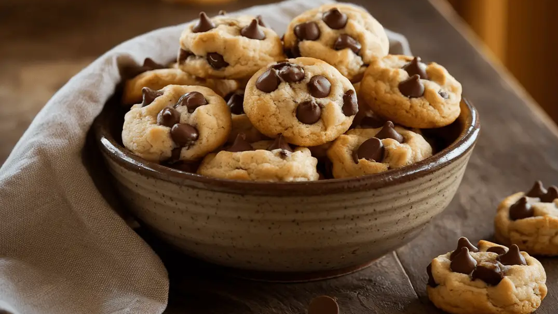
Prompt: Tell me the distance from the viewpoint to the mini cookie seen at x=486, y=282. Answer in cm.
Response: 47.7

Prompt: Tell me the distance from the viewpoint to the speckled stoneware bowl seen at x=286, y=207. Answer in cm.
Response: 46.2

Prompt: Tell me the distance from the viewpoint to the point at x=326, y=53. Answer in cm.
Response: 52.0

